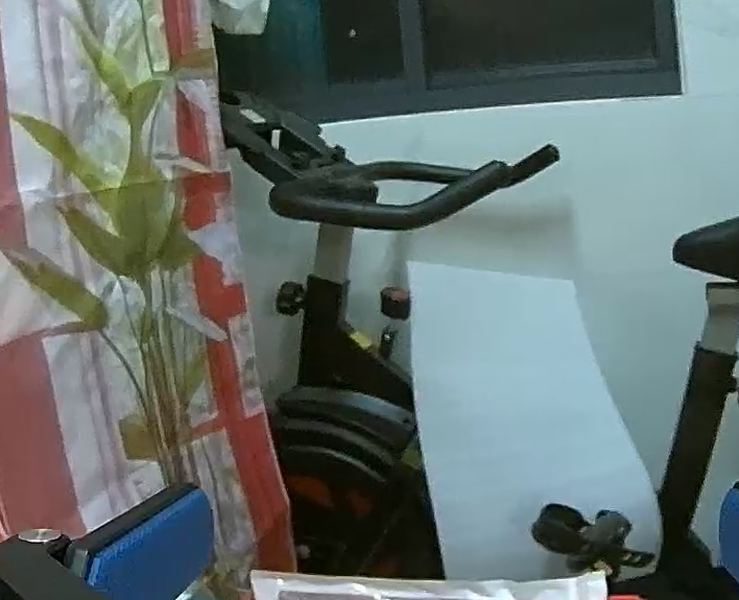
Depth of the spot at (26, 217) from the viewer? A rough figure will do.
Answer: 83 centimetres
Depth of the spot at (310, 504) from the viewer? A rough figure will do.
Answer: 136 centimetres
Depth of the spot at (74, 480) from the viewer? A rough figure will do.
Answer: 89 centimetres
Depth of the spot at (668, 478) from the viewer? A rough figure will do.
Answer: 122 centimetres
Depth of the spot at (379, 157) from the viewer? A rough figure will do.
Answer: 161 centimetres
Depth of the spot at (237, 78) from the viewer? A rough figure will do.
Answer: 180 centimetres
